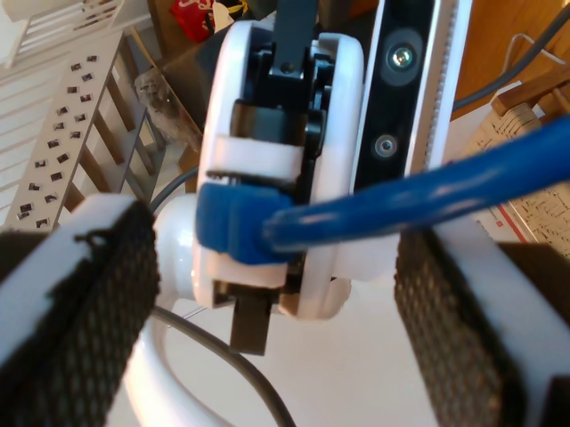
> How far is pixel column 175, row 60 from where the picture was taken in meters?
3.23 m
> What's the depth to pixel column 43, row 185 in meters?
3.49 m
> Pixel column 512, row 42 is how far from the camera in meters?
1.82 m
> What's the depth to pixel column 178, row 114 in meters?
3.35 m
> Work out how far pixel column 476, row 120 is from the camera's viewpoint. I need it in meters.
1.69 m
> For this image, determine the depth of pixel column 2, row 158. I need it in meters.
3.51 m
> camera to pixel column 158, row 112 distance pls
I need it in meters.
3.34 m
